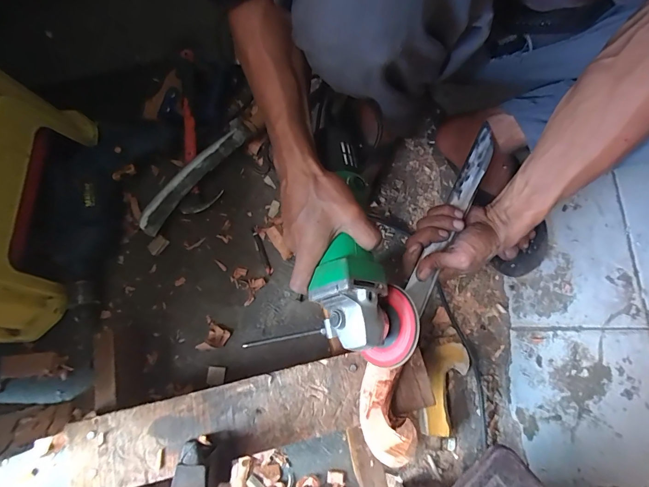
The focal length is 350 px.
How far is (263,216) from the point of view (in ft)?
1.873

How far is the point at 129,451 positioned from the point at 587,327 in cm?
62.6

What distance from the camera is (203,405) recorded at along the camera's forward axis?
0.397 m

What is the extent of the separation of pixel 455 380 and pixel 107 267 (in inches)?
21.36

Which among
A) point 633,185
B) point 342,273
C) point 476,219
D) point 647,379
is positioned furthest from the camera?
point 633,185

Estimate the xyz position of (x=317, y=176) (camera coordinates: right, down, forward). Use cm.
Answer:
(-0.7, -6.5, 34.4)

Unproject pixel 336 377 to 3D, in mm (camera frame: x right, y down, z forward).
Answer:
(13, 156, 411)

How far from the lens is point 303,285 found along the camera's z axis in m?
0.370

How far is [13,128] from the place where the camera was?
442 millimetres

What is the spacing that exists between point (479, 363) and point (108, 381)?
0.495 meters

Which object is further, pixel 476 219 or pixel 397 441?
pixel 476 219

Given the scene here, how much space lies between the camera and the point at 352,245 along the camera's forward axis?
1.165 ft

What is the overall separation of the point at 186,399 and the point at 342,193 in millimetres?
291

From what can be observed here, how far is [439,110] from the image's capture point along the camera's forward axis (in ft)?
2.033

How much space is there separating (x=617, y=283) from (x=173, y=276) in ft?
2.229

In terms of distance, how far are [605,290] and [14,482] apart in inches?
34.29

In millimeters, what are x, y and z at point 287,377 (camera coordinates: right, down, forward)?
(-43, 157, 410)

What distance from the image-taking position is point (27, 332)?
0.488 m

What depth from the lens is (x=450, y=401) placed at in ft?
1.646

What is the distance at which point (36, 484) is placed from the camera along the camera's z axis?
0.466 m

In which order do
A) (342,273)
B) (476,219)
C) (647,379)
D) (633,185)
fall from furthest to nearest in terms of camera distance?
(633,185) > (647,379) > (476,219) > (342,273)

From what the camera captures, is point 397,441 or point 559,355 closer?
point 397,441

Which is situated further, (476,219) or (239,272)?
(239,272)
